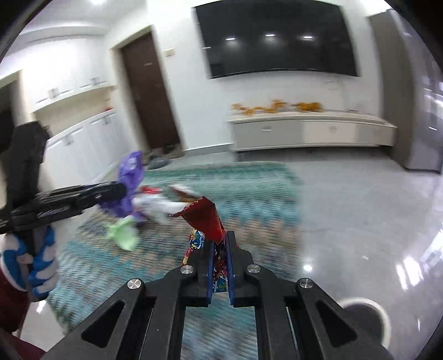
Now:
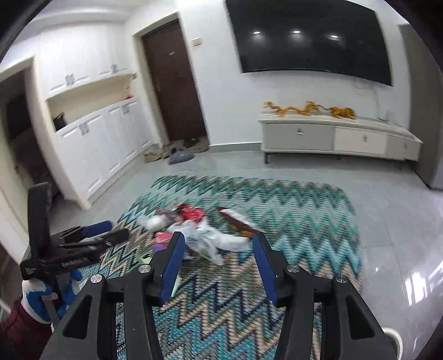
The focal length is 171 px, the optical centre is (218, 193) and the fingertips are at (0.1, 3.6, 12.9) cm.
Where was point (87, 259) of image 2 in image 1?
[69, 208]
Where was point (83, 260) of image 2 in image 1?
[64, 209]
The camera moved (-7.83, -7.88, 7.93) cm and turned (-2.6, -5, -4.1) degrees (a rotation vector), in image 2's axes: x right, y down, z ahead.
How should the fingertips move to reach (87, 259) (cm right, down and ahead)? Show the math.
In image 1: (69, 208)
Lens distortion: too large to triangulate
Estimated depth ≈ 13.5 cm
Right of the camera ≈ -14.4 cm
Down from the camera ≈ 7.3 cm
From the fingertips = (right, down, depth) - fingertips = (-14.4, 7.3, 13.5) - (0.1, 3.6, 12.9) = (-14.5, 3.7, 0.6) cm
Between the fingers? no
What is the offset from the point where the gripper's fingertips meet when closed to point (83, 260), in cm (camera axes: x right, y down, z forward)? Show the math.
In image 1: (64, 209)
Lens distortion: too large to triangulate
Estimated depth ≈ 13.2 cm
Right of the camera ≈ -14.8 cm
Down from the camera ≈ 7.4 cm
From the fingertips = (right, down, depth) - fingertips = (-14.8, 7.4, 13.2) - (0.1, 3.6, 12.9) = (-14.9, 3.8, 0.3) cm
Between the fingers? no
